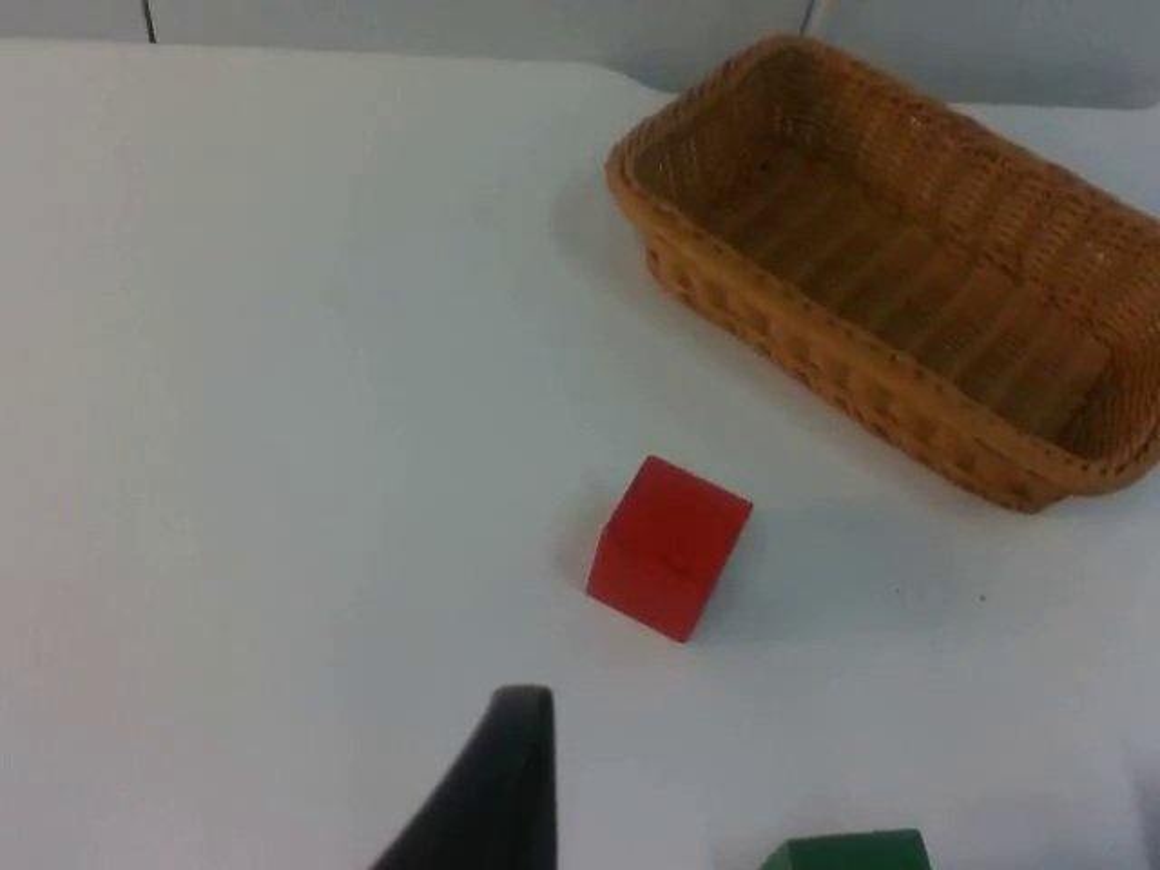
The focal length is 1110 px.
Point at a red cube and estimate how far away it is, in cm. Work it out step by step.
Location: (671, 533)
Edges: (630, 615), (698, 479)
Size in pixels = sqrt((698 - 630)^2 + (615 - 479)^2) = 152 px
Real size: about 6.6 cm
Depth = focal length * real size / size in pixels = 1110 * 6.6 / 152 = 48.2 cm
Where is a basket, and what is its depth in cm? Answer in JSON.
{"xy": [952, 289], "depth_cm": 61.8}
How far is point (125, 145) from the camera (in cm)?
61.0
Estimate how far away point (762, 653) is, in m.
0.481
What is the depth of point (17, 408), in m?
0.502
